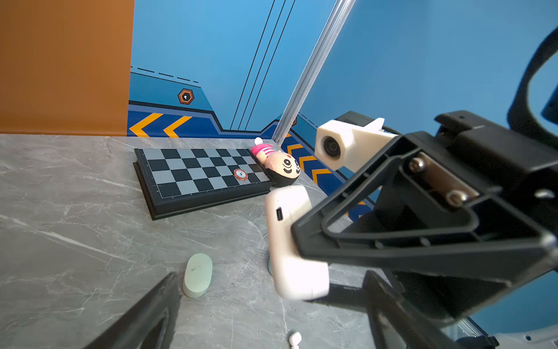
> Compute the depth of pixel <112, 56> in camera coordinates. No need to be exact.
41 cm, roughly.
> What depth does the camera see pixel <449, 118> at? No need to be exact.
The depth is 10 cm.
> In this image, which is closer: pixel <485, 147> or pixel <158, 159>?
That would be pixel <485, 147>.
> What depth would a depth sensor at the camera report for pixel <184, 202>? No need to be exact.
I'd estimate 39 cm.
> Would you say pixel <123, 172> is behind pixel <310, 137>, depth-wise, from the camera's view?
No
